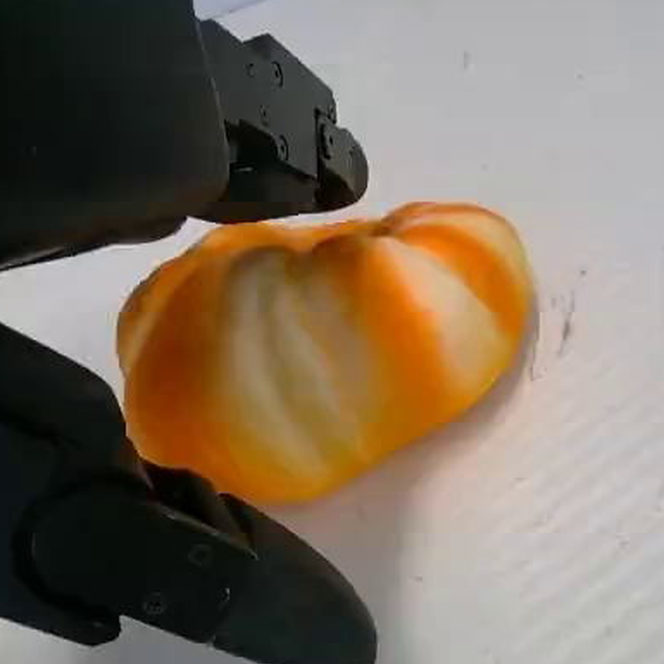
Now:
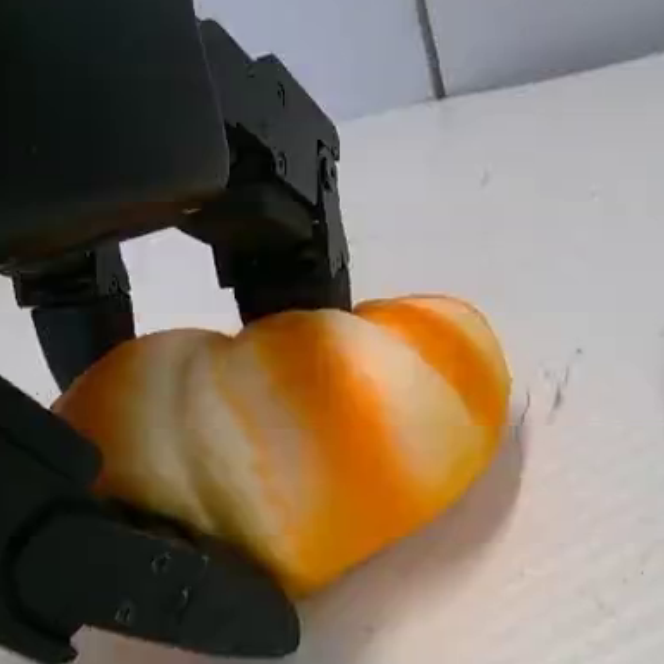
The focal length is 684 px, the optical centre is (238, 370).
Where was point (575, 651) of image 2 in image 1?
[604, 589]
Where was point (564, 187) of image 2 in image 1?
[553, 70]
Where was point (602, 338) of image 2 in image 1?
[606, 257]
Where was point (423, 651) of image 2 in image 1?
[468, 598]
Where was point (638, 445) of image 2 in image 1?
[648, 376]
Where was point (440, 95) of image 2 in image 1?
out of view
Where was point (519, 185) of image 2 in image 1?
[506, 69]
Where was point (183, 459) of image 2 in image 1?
moved
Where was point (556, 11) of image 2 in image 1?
out of view
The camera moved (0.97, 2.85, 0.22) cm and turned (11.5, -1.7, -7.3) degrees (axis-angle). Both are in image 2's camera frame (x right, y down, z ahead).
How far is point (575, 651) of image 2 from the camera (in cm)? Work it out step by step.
Same point in image 1: (604, 589)
Lens distortion: small
With the camera's turn undone = (604, 589) rotated by (-11.5, 1.7, 7.3) degrees = (625, 812)
Parallax in y = 812 - 651 = 161 px
Pixels from centre = 812 - 370 = 442 px
Depth = (focal length * move down - pixels from centre * move ahead) / parallax = (684 * 2.85 - 442 * 0.22) / 161 = (1949.4 - 97.24) / 161 = 1852.16 / 161 = 11.5 cm
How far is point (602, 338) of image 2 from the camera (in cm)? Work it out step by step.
Same point in image 1: (606, 257)
Lens distortion: small
With the camera's turn undone = (606, 257) rotated by (-11.5, 1.7, 7.3) degrees = (633, 444)
Parallax in y = 444 - 338 = 106 px
Pixels from centre = 444 - 370 = 74 px
Depth = (focal length * move down - pixels from centre * move ahead) / parallax = (684 * 2.85 - 74 * 0.22) / 106 = (1949.4 - 16.28) / 106 = 1933.12 / 106 = 18.2 cm
